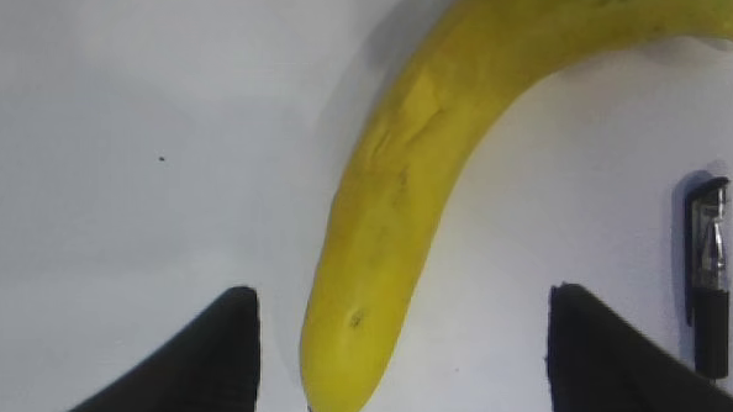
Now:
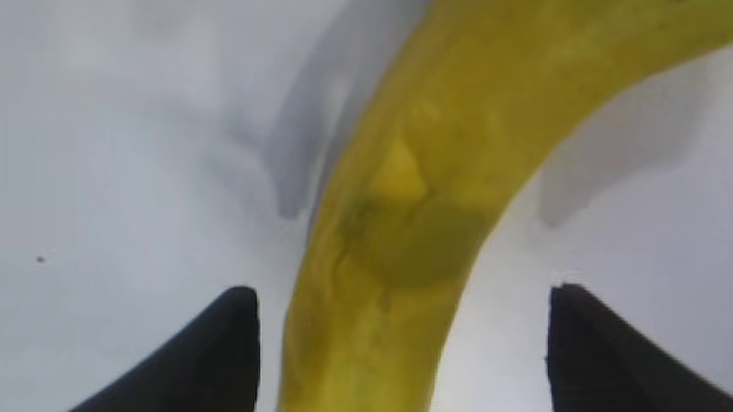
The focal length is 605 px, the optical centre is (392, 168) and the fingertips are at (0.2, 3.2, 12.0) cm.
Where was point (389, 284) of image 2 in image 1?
[407, 164]
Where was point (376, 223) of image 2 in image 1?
[404, 126]
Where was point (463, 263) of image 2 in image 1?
[456, 164]
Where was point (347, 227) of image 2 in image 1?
[386, 128]
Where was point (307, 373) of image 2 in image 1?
[348, 224]
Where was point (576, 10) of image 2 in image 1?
[539, 6]
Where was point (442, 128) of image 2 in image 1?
[451, 70]
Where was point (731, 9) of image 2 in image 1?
[634, 15]
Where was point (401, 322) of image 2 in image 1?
[411, 191]
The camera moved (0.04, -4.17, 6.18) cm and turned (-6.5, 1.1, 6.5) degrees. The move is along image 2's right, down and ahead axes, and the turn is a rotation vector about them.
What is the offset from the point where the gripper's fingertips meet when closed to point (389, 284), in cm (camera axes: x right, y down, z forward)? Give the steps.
Same point in image 1: (407, 164)
Lens distortion: small
Corrected for the turn = (407, 164) rotated by (6.5, -1.1, -6.5) degrees = (391, 94)
Shift in y = 94 - 284 = -190 px
Pixels from centre = 94 - 168 = -74 px
Depth = (focal length * move down - pixels from centre * move ahead) / shift = (605 * (-4.17) - (-74) * 6.18) / (-190) = (-2522.85 - (-457.32)) / (-190) = -2065.53 / (-190) = 10.9 cm
Right of the camera = (x - centre x) * depth / focal length = (389 - 392) * 10.9 / 605 = -0.1 cm
Down from the camera = (y - centre y) * depth / focal length = (284 - 168) * 10.9 / 605 = 2.1 cm
Offset = (right, down, depth) - fingertips = (-0.1, 2.1, 10.9) - (0.2, 3.2, 12.0) = (-0.3, -1.1, -1.1) cm
Would closing now pinch that exact spot? maybe
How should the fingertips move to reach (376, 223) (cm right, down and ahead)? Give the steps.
Same point in image 1: (404, 126)
Lens distortion: small
Corrected for the turn = (404, 126) rotated by (6.5, -1.1, -6.5) degrees = (384, 56)
Shift in y = 56 - 223 = -167 px
Pixels from centre = 56 - 168 = -112 px
Depth = (focal length * move down - pixels from centre * move ahead) / shift = (605 * (-4.17) - (-112) * 6.18) / (-167) = (-2522.85 - (-692.16)) / (-167) = -1830.69 / (-167) = 11.0 cm
Right of the camera = (x - centre x) * depth / focal length = (376 - 392) * 11.0 / 605 = -0.3 cm
Down from the camera = (y - centre y) * depth / focal length = (223 - 168) * 11.0 / 605 = 1.0 cm
Offset = (right, down, depth) - fingertips = (-0.3, 1.0, 11.0) - (0.2, 3.2, 12.0) = (-0.5, -2.2, -1.0) cm
Would closing now pinch that exact spot? no
